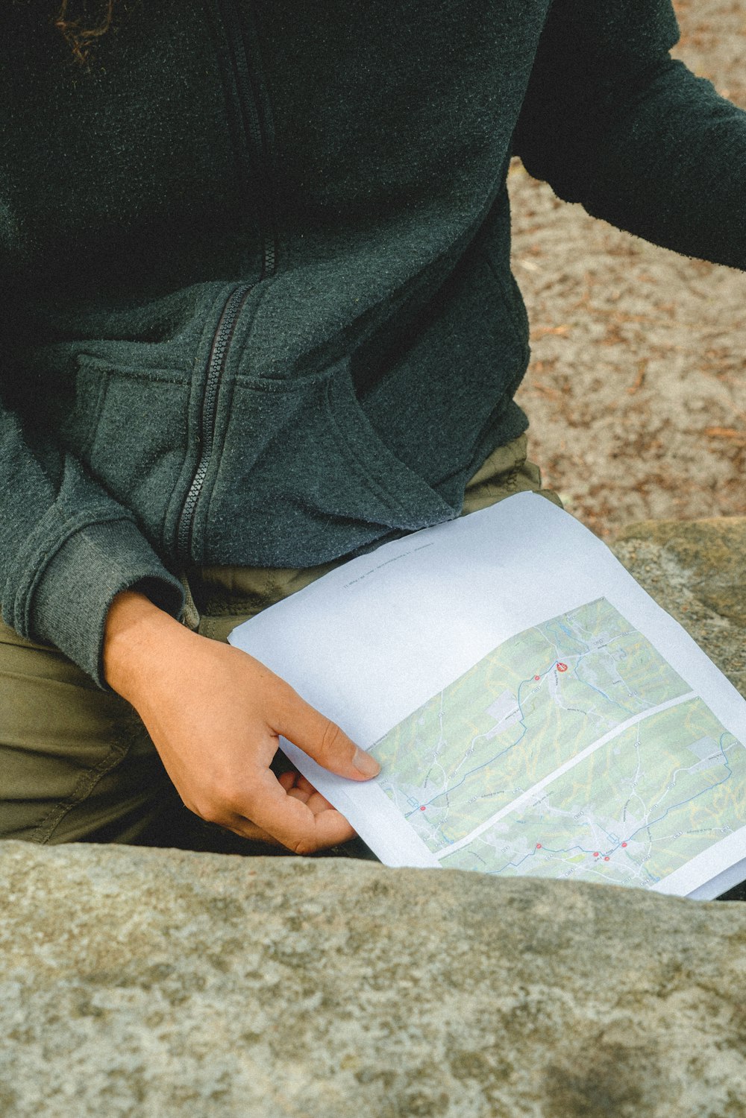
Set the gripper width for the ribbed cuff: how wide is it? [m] Edge to edge, the ribbed cuff spans 0.089m.
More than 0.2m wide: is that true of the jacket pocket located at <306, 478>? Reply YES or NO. NO.
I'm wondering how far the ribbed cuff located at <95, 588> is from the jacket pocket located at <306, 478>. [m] Taking depth into account, the jacket pocket located at <306, 478> and the ribbed cuff located at <95, 588> are 0.154m apart.
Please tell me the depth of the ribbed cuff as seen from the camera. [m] The distance between the camera and the ribbed cuff comes out to 0.733m.
